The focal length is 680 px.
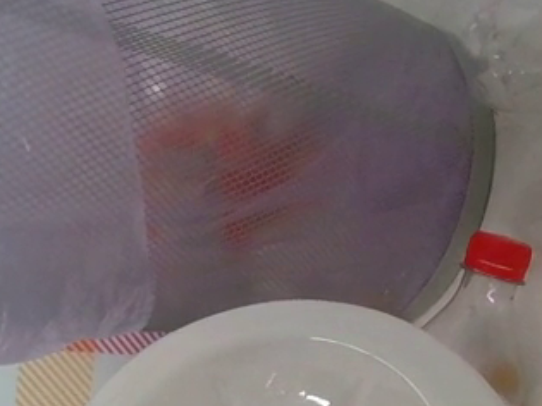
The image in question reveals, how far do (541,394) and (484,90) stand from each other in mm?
175

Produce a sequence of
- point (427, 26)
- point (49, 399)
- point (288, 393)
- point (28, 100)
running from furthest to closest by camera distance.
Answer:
point (49, 399) > point (427, 26) > point (28, 100) > point (288, 393)

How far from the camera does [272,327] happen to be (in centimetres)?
8.1

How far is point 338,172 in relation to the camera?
1.094ft

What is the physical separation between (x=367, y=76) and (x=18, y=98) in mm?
172

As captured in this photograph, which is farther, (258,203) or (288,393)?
(258,203)

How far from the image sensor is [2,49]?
0.806 feet

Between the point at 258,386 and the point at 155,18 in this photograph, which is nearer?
the point at 258,386

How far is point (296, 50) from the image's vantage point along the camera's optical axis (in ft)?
1.062

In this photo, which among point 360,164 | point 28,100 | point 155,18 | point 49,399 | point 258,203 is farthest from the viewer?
point 49,399

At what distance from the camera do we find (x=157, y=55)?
0.280 meters

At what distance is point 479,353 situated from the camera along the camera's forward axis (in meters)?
0.366

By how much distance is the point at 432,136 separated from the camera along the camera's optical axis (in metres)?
0.364

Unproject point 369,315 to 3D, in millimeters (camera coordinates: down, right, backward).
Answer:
(14, 12, -83)

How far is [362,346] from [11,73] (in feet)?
0.685

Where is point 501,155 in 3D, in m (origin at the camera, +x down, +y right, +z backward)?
(-0.026, 0.129, -0.379)

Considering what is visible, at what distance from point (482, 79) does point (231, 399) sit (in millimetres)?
360

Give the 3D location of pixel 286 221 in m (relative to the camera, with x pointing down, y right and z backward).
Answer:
(0.009, 0.008, -0.324)

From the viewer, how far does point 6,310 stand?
281 millimetres

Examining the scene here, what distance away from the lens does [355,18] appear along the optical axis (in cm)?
35.8

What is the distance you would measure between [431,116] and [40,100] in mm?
204

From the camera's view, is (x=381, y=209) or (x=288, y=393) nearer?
(x=288, y=393)

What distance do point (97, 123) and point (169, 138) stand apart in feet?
0.103
